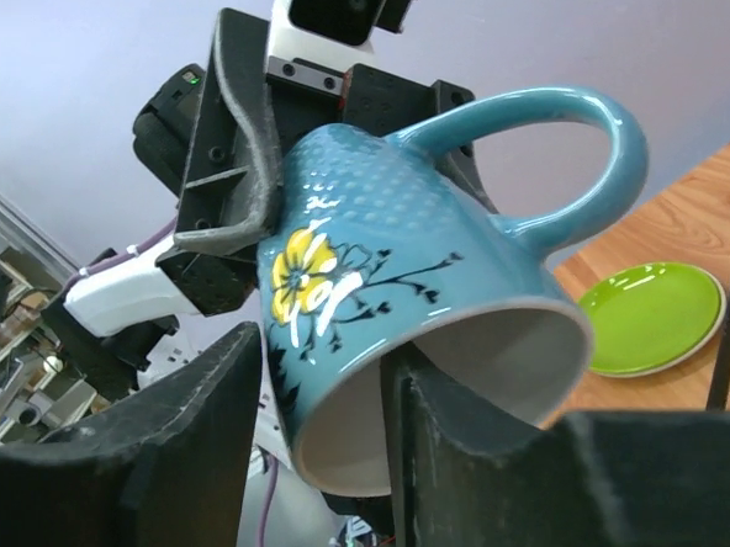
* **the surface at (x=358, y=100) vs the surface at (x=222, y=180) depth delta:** 5.1cm.
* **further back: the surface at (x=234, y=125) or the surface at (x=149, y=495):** The surface at (x=234, y=125).
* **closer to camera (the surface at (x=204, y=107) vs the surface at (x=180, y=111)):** The surface at (x=204, y=107).
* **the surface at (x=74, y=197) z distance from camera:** 72.5cm.
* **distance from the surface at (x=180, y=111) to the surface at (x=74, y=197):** 53.5cm.
